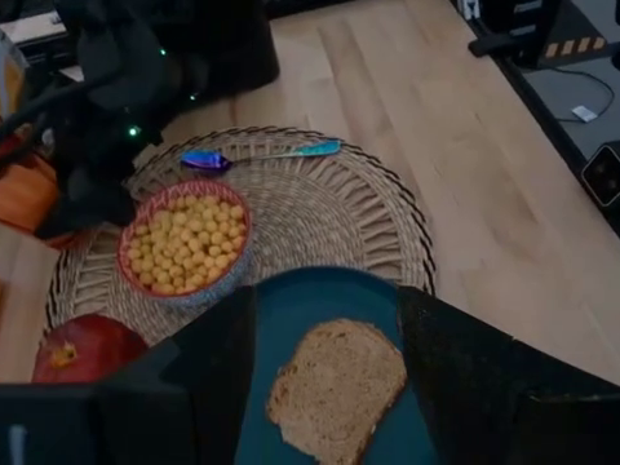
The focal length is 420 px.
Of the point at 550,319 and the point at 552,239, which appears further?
the point at 552,239

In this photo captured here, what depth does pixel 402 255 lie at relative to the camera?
39.0 centimetres

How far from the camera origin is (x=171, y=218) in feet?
1.220

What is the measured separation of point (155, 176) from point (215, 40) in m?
0.174

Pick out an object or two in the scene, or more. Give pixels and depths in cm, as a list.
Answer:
- plate (293, 310): 35.7 cm

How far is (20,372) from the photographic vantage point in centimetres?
37.0

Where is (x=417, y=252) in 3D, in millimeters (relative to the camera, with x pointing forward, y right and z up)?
(390, 99, -19)

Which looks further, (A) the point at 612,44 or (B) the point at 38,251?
(A) the point at 612,44

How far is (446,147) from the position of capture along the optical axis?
461 mm

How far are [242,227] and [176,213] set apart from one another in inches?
2.64

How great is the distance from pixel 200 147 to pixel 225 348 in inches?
18.05

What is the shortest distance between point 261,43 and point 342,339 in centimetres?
37.3

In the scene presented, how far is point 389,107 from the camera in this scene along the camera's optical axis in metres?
0.504

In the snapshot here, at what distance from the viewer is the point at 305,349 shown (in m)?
0.335

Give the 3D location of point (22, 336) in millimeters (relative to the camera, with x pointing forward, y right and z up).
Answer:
(390, -278, -101)

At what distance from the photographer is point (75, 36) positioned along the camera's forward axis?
0.453m

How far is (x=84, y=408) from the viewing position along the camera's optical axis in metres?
0.034

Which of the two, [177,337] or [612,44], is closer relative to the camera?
[177,337]
